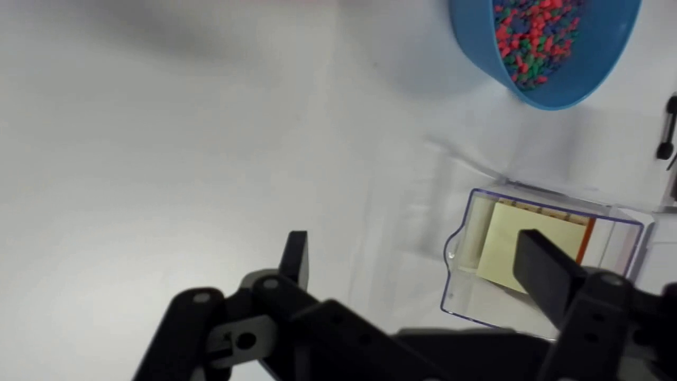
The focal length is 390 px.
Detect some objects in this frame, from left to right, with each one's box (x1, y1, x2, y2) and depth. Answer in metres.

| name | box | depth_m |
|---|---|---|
| clear plastic box | [349, 143, 652, 338] | 0.362 |
| blue bowl | [450, 0, 641, 110] | 0.326 |
| yellow sticky note pad | [476, 203, 586, 293] | 0.372 |
| colorful plastic pellet | [493, 0, 584, 90] | 0.300 |

